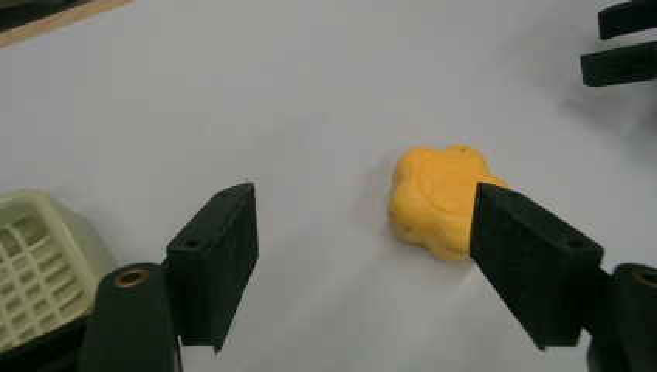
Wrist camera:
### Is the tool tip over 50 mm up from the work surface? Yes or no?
Yes

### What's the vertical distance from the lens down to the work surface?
177 mm

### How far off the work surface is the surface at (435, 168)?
34 mm

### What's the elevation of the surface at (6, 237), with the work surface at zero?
17 mm

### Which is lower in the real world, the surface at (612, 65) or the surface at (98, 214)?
The surface at (98, 214)

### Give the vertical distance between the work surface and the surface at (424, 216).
31 mm

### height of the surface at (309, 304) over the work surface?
0 mm

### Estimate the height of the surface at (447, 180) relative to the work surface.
34 mm

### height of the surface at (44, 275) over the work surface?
16 mm

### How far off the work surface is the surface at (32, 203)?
29 mm

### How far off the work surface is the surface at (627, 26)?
21 mm

